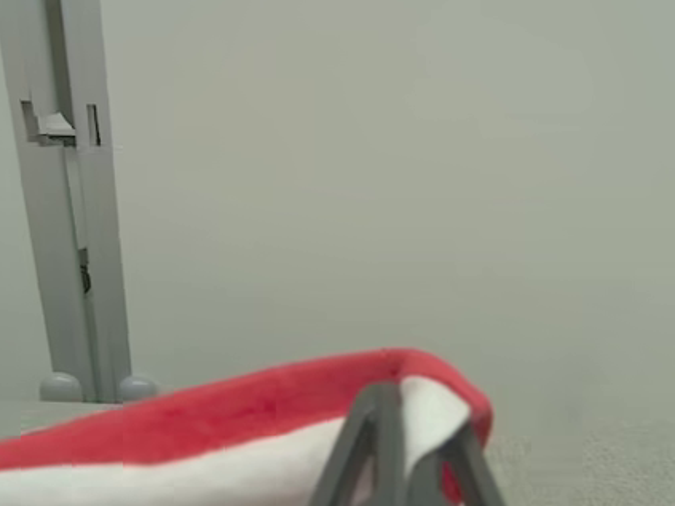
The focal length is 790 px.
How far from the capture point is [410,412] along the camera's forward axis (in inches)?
3.67

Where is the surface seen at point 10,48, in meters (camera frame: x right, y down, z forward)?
(-0.272, -0.169, 0.694)

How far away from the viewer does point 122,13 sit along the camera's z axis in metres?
0.688

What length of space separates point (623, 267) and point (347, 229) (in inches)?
10.72

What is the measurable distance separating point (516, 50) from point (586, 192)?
14.7cm

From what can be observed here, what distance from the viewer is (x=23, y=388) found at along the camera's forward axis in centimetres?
78.8

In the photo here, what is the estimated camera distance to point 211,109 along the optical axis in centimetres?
71.2

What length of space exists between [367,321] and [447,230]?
11.8 cm

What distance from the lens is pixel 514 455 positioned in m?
0.442

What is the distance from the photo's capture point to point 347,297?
30.21 inches

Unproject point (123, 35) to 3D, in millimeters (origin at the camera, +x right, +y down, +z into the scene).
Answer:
(-177, -179, 693)

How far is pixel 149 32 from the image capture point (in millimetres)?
693

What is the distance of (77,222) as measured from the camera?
2.445ft

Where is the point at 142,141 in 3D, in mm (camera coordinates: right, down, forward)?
(-170, -96, 719)

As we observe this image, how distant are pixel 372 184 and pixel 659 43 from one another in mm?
279

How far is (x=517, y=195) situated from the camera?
0.740 meters

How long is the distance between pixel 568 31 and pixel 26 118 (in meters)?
0.474
